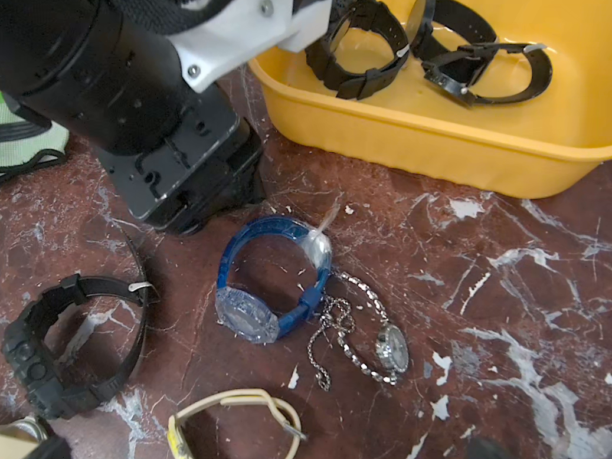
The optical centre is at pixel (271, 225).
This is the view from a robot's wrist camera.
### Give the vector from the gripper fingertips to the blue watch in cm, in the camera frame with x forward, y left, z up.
(12.7, 1.2, 0.7)

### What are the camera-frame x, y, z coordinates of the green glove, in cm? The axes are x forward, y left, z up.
(31.7, 20.7, 5.0)

